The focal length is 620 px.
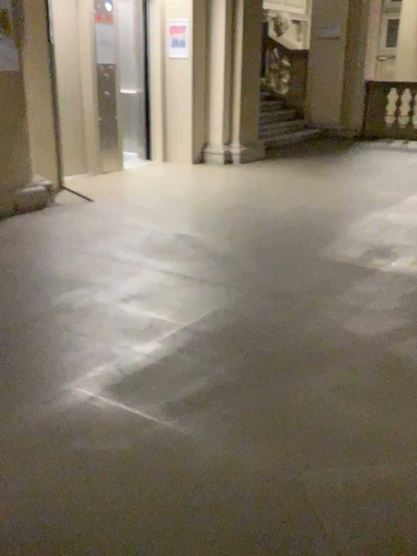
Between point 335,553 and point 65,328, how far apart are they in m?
1.82

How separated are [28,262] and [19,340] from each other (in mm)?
1267

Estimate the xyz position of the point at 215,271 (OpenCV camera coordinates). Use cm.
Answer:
(4, -4, 397)

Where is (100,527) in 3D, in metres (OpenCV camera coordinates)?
(-0.31, 0.71, 1.76)

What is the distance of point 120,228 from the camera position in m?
4.97

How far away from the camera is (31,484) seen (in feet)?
6.33

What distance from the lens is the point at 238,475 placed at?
2.00 meters

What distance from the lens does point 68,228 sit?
497cm

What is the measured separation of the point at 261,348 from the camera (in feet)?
9.50

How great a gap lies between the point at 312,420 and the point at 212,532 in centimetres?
71

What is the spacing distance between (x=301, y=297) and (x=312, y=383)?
102 centimetres

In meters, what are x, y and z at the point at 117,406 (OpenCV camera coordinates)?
(-0.35, 0.50, 2.39)

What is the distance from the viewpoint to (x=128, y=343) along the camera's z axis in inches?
116

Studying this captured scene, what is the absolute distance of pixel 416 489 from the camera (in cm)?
195

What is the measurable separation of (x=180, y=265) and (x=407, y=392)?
1921 mm

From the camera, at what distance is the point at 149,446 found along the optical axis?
214cm

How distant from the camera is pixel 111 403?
2.41 metres
